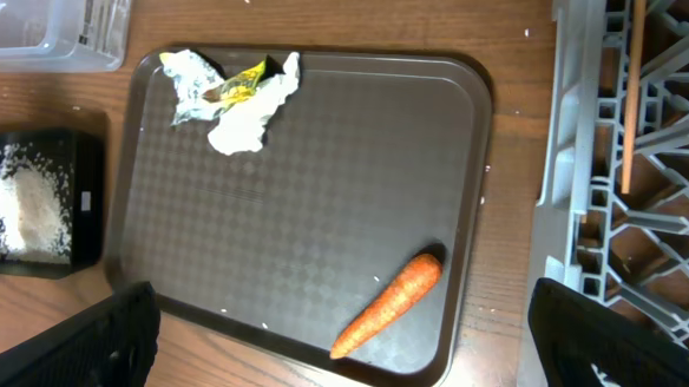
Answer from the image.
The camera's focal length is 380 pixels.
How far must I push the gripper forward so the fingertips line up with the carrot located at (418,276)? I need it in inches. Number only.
7.2
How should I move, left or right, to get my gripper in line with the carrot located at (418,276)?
right
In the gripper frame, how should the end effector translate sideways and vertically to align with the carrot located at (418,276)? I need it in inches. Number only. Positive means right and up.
2.7, -5.5
